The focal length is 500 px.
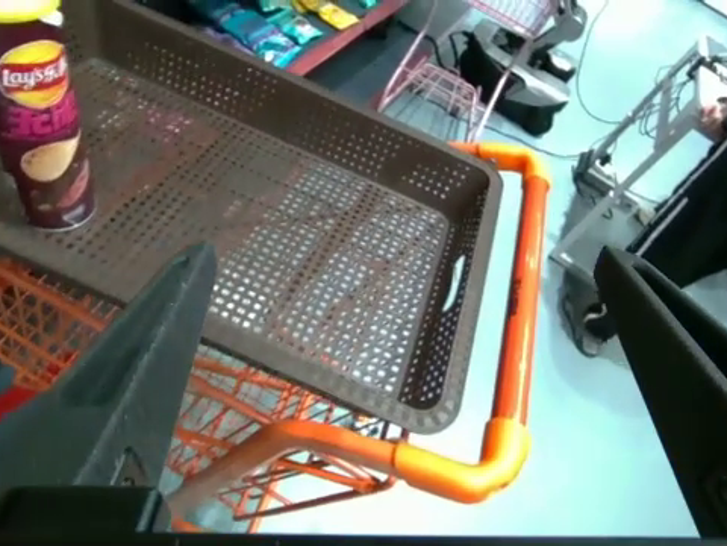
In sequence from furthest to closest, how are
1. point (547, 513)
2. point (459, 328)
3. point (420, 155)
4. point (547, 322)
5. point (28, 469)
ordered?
point (547, 322), point (547, 513), point (420, 155), point (459, 328), point (28, 469)

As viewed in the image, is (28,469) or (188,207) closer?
(28,469)

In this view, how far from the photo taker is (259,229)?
1.644ft

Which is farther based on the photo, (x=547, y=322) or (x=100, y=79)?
(x=547, y=322)

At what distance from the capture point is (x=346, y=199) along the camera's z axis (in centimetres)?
56.0

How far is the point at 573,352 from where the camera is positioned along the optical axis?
1.482m

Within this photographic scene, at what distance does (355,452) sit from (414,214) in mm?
316

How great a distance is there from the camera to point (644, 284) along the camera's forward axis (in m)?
0.102

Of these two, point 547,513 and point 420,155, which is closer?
point 420,155

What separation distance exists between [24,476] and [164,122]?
21.55 inches

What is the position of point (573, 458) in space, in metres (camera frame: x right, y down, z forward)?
(0.547, 0.481, 1.269)

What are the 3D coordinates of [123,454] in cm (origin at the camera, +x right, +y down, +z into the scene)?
(-3.6, 2.7, 7.6)

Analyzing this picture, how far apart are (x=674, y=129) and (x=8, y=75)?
145.4cm

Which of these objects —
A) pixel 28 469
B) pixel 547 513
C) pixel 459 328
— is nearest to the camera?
pixel 28 469

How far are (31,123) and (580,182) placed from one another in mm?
1970

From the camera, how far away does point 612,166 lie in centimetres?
198.6

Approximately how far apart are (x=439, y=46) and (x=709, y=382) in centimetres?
234.7

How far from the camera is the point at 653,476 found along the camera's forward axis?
131.2cm

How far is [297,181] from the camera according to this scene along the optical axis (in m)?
0.555

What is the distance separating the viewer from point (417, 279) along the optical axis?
52.1 cm

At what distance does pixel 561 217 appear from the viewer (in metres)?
1.810

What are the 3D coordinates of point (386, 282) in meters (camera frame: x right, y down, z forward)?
(0.026, 0.011, 0.508)

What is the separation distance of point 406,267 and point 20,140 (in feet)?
1.140
